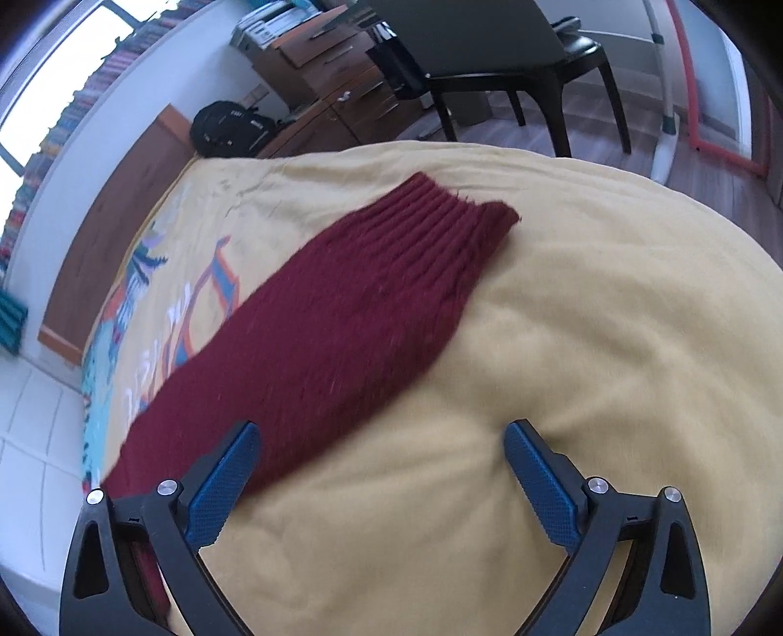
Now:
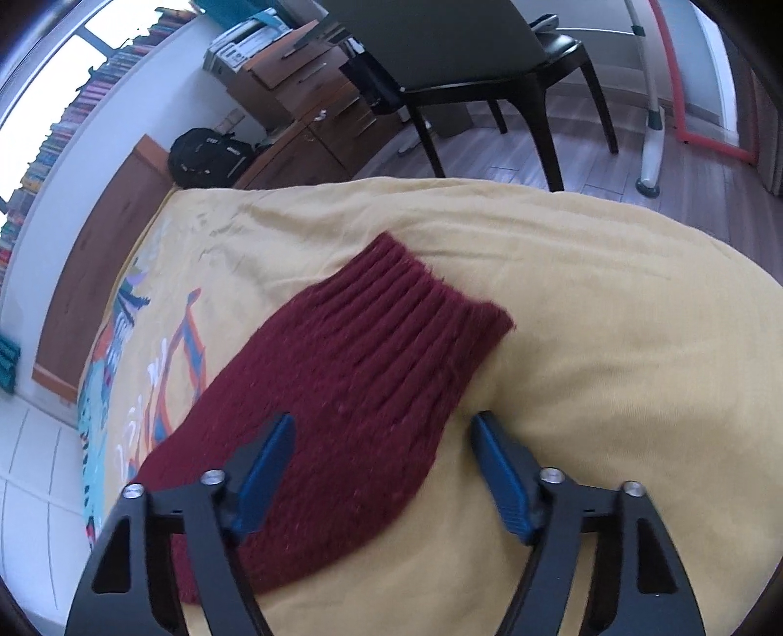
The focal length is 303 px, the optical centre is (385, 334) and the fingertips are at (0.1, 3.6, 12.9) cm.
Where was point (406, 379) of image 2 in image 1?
[437, 259]
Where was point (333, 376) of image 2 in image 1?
[373, 269]
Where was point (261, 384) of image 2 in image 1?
[302, 286]
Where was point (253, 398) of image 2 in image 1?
[293, 297]
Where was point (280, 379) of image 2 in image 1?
[322, 278]
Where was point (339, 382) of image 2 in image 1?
[379, 271]
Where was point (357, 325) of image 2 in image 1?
[397, 232]
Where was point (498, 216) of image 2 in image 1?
[512, 164]
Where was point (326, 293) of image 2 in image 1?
[369, 214]
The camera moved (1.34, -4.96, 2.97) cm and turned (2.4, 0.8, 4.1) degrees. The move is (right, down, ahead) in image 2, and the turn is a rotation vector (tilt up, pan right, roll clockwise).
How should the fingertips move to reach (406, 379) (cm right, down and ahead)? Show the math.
Same point in image 1: (437, 259)
Lens distortion: small
With the camera's turn undone = (437, 259) rotated by (-2.4, -0.8, -4.1) degrees = (427, 269)
Disparity in y = 269 - 379 = -110 px
Pixels from centre = 269 - 334 = -65 px
Depth = (focal length × move down - pixels from centre × move ahead) / disparity = (303 × (-4.96) - (-65) × 2.97) / (-110) = (-1502.88 - (-193.05)) / (-110) = -1309.83 / (-110) = 11.9 cm
Right of the camera = (x - centre x) × depth / focal length = (406 - 385) × 11.9 / 303 = 0.8 cm
Down from the camera = (y - centre y) × depth / focal length = (379 - 334) × 11.9 / 303 = 1.8 cm
Offset = (right, down, depth) - fingertips = (0.8, 1.8, 11.9) - (0.1, 3.6, 12.9) = (0.7, -1.8, -1.0) cm
Would closing now pinch that exact spot? no
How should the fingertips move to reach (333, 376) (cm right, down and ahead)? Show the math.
Same point in image 1: (373, 269)
Lens distortion: small
With the camera's turn undone = (373, 269) rotated by (-2.4, -0.8, -4.1) degrees = (365, 283)
Disparity in y = 283 - 376 = -93 px
Pixels from centre = 283 - 334 = -51 px
Depth = (focal length × move down - pixels from centre × move ahead) / disparity = (303 × (-4.96) - (-51) × 2.97) / (-93) = (-1502.88 - (-151.47)) / (-93) = -1351.41 / (-93) = 14.5 cm
Right of the camera = (x - centre x) × depth / focal length = (333 - 385) × 14.5 / 303 = -2.5 cm
Down from the camera = (y - centre y) × depth / focal length = (376 - 334) × 14.5 / 303 = 2.0 cm
Offset = (right, down, depth) - fingertips = (-2.5, 2.0, 14.5) - (0.1, 3.6, 12.9) = (-2.6, -1.6, 1.6) cm
Would closing now pinch that exact spot? no
